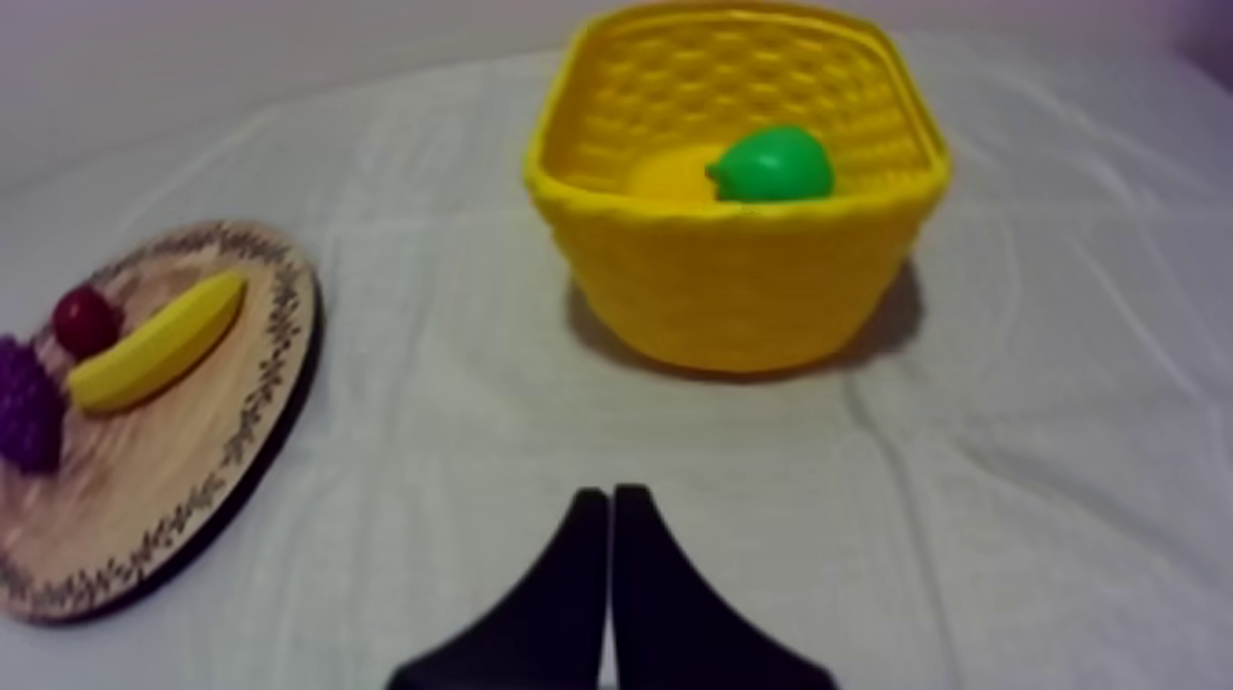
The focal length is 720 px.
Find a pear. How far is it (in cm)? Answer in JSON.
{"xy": [771, 164], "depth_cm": 36.3}
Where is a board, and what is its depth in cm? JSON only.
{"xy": [166, 459], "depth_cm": 32.1}
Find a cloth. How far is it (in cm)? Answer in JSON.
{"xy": [1028, 478], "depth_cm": 28.3}
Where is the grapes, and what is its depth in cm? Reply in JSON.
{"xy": [22, 408], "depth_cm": 31.2}
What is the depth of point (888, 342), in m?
0.343
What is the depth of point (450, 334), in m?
0.369
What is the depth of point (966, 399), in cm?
31.4
